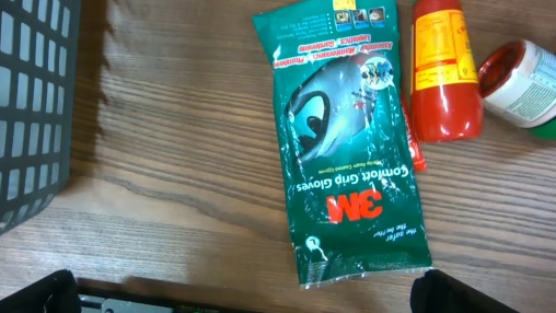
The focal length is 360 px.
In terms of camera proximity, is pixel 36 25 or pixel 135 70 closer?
pixel 36 25

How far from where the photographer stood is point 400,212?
0.373 m

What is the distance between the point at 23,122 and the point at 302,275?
293 millimetres

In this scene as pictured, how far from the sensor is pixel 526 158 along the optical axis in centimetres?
40.1

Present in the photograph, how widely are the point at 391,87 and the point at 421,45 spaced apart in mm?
47

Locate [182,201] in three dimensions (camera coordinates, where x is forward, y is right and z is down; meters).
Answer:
(0.379, -0.104, 0.049)

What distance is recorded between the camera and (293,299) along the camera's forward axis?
391mm

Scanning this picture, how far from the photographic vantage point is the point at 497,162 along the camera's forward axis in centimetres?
39.9

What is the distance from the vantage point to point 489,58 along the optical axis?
1.190ft

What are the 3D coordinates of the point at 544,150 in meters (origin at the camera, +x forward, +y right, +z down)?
(0.402, 0.287, -0.006)

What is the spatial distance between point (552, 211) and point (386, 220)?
0.189m

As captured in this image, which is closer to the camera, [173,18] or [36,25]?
[36,25]

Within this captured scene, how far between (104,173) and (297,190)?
209mm

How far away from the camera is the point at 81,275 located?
0.375 m

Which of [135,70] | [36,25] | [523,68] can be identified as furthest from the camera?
[135,70]

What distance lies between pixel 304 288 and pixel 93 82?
31.6cm

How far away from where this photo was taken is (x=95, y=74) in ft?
1.207

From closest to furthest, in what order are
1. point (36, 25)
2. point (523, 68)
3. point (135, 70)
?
point (36, 25), point (523, 68), point (135, 70)

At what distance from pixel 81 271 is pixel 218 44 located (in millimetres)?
291

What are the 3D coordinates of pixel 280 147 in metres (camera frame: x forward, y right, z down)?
(0.370, 0.002, -0.009)

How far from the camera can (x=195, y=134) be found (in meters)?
0.377

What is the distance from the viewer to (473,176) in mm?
398
